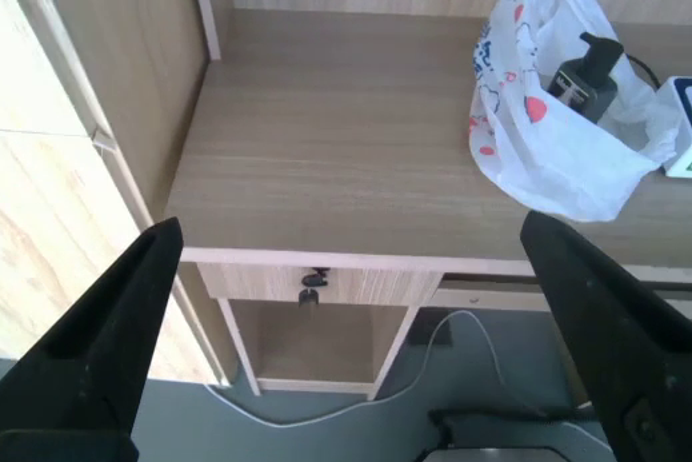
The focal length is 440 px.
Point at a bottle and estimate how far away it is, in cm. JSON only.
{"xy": [583, 86], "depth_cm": 46.7}
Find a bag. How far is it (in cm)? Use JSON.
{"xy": [556, 159], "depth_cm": 44.6}
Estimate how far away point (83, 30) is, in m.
0.344
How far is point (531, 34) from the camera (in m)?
0.472
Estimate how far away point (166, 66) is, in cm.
50.6
